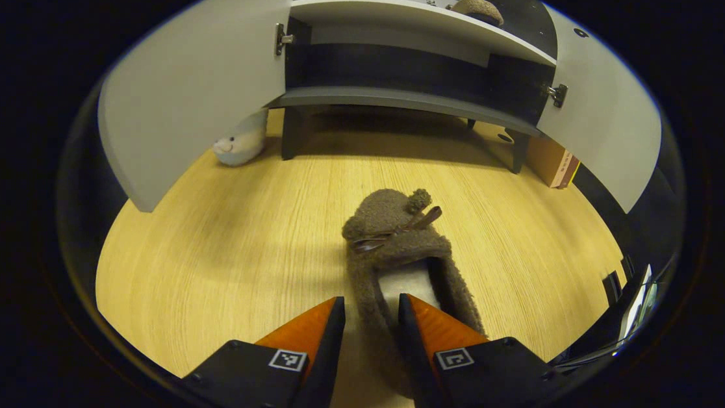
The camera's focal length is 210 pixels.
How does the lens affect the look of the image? Fisheye distortion with dark edges
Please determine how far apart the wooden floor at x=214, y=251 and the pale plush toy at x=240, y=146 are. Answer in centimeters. roughly 21.8 cm
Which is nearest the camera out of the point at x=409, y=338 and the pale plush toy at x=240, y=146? The nearer one is the point at x=409, y=338.
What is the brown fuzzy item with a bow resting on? A light wood surface
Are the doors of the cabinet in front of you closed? No, they are open
